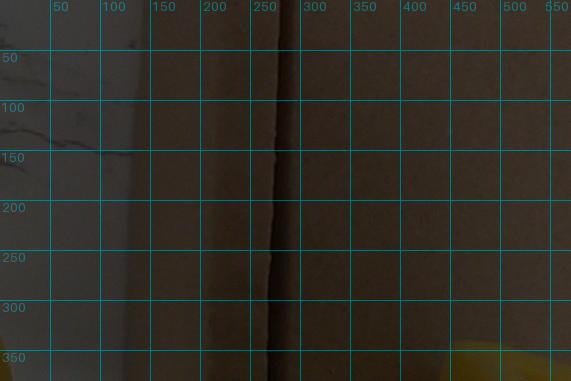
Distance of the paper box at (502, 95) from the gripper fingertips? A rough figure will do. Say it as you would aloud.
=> Six centimetres
